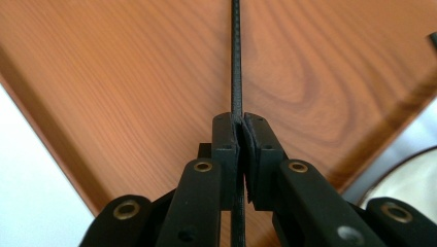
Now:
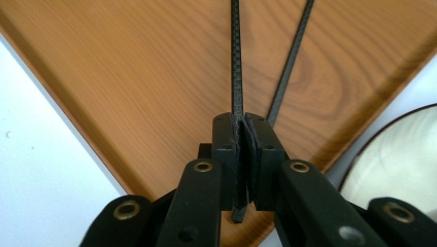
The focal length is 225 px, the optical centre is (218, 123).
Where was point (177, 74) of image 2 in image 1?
[167, 85]
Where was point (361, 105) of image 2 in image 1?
[367, 132]
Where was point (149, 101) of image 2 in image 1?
[134, 114]
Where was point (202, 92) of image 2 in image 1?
[194, 107]
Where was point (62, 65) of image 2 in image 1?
[33, 65]
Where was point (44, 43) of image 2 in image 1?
[13, 38]
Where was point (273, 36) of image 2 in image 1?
[277, 48]
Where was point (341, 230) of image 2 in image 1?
on the gripper
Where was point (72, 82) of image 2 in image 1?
[45, 87]
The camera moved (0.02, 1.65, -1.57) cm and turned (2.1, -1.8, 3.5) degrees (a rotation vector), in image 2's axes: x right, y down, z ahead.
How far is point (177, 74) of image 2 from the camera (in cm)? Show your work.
Same point in image 1: (167, 85)
Lens distortion: small
Corrected for the turn = (167, 85) rotated by (-2.1, 1.8, -3.5) degrees = (173, 97)
Disparity in y = 97 - 74 = 23 px
Pixels from centre = 97 - 123 = -26 px
Depth = (focal length * move down - pixels from centre * move ahead) / disparity = (225 * 1.65 - (-26) * (-1.57)) / 23 = (371.25 - 40.82) / 23 = 330.43 / 23 = 14.4 cm
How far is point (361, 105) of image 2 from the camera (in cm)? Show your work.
Same point in image 1: (367, 132)
Lens distortion: small
Corrected for the turn = (367, 132) rotated by (-2.1, 1.8, -3.5) degrees = (378, 131)
Disparity in y = 131 - 105 = 26 px
Pixels from centre = 131 - 123 = 8 px
Depth = (focal length * move down - pixels from centre * move ahead) / disparity = (225 * 1.65 - 8 * (-1.57)) / 26 = (371.25 - (-12.56)) / 26 = 383.81 / 26 = 14.8 cm
